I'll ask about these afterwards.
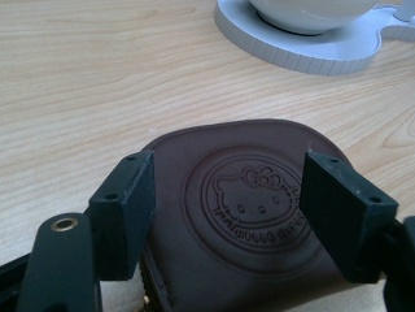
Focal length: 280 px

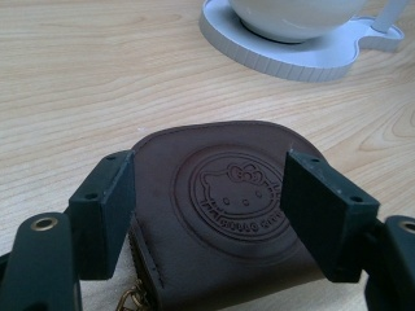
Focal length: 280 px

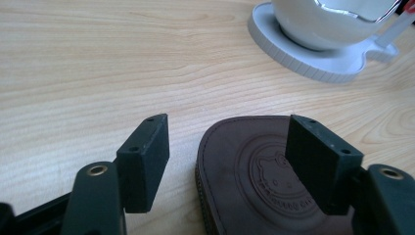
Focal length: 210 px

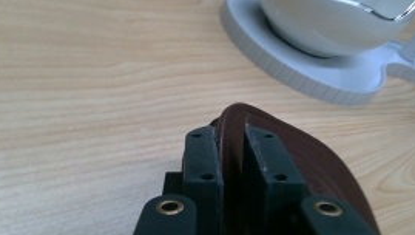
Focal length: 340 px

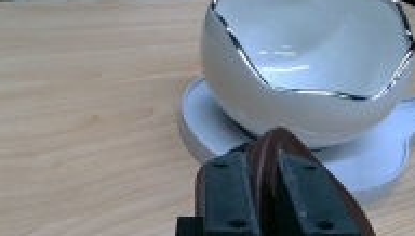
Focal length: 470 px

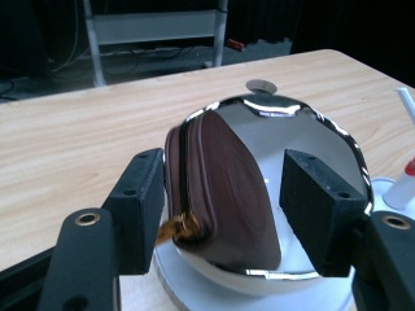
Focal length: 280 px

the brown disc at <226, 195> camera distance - 14.6 cm
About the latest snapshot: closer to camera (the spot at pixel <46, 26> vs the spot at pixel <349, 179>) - the spot at pixel <349, 179>
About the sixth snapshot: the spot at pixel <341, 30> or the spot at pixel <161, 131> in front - the spot at pixel <161, 131>
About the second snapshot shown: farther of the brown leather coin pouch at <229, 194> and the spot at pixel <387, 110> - the spot at pixel <387, 110>
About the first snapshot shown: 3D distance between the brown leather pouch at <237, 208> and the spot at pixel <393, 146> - 14.9 cm
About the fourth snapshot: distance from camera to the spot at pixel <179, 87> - 22.0 cm
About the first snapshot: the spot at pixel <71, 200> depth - 13.4 cm
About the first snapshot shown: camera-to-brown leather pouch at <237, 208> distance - 11.7 cm
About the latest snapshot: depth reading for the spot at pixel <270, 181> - 23.3 cm
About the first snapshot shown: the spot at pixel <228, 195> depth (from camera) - 12.1 cm
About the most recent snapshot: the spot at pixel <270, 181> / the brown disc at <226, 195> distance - 9.7 cm
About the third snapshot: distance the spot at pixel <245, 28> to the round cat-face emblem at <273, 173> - 22.1 cm
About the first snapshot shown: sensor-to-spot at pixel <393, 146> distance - 20.2 cm
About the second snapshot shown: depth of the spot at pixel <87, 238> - 6.7 cm
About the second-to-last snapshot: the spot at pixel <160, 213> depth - 26.6 cm
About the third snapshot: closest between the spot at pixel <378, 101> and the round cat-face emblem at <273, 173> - the round cat-face emblem at <273, 173>
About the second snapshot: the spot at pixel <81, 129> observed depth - 16.8 cm
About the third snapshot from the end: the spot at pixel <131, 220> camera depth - 14.4 cm
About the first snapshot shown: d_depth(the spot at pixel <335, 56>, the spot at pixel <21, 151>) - 9.9 cm
